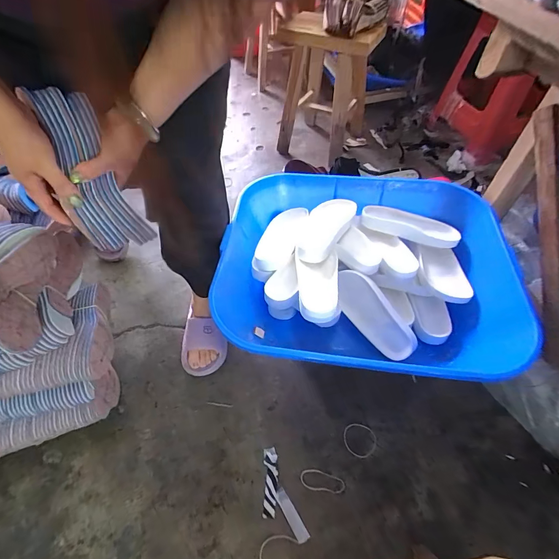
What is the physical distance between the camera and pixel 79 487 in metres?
0.724

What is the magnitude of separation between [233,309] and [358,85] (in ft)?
3.849

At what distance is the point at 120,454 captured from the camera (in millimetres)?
765

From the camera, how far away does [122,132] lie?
1.437ft

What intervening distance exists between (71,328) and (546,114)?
0.971 meters

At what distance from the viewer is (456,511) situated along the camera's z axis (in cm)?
67.7

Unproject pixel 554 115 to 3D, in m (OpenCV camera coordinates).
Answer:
(0.508, -0.302, 0.606)

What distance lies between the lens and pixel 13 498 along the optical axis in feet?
2.347

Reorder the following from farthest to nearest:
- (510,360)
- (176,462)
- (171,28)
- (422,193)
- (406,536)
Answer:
(422,193), (176,462), (406,536), (510,360), (171,28)

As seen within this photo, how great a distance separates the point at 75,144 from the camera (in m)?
0.428

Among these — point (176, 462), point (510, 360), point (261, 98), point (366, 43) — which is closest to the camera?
point (510, 360)

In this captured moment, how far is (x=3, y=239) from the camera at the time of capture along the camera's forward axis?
1.748ft

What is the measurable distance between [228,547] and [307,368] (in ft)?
1.378

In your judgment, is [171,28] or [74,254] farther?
[74,254]

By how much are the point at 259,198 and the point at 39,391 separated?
633 mm

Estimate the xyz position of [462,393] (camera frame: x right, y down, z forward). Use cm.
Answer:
(50.5, 31.5, 89.3)

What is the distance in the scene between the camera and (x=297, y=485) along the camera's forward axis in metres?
0.733

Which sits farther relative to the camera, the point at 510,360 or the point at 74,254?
the point at 74,254

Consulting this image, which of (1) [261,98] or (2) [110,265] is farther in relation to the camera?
(1) [261,98]

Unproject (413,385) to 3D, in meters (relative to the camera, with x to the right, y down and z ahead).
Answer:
(0.361, 0.288, 0.872)

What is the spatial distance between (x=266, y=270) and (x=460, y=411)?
0.647 m

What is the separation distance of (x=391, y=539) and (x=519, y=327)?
501 mm

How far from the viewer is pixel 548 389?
2.370 feet
